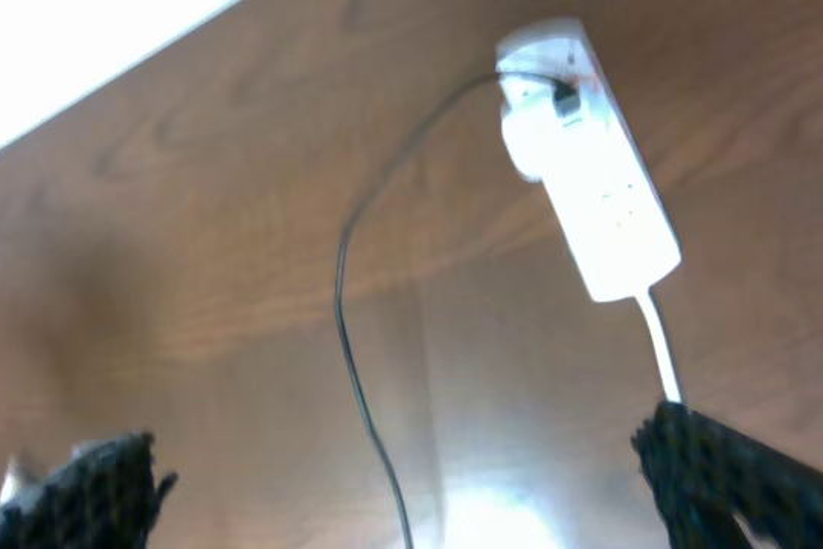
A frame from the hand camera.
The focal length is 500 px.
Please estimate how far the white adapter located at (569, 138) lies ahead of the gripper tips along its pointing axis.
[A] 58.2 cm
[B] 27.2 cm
[B]
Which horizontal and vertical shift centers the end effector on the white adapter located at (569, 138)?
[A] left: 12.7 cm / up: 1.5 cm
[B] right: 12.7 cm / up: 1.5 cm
[B]
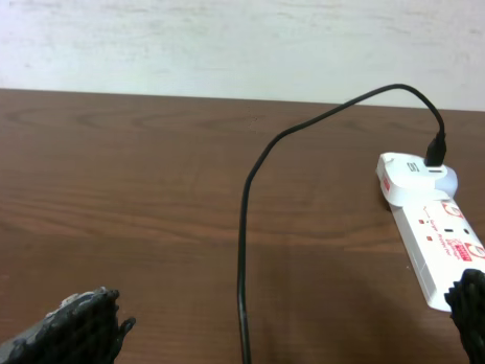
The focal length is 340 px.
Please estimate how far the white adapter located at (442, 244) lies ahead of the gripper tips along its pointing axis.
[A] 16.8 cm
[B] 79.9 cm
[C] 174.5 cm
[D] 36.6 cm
[A]
